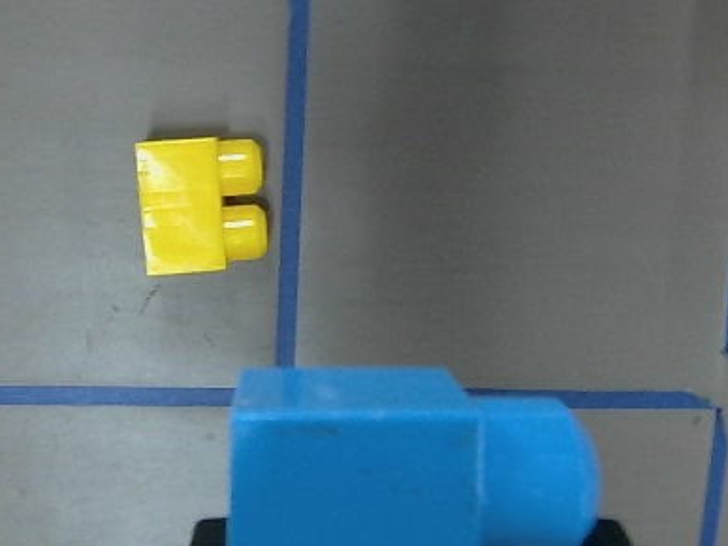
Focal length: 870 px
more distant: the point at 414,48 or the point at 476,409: The point at 414,48.
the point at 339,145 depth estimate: 44.0 centimeters.
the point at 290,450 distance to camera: 12.8 centimeters.
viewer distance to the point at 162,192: 41.3 centimeters.
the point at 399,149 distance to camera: 44.3 centimeters.
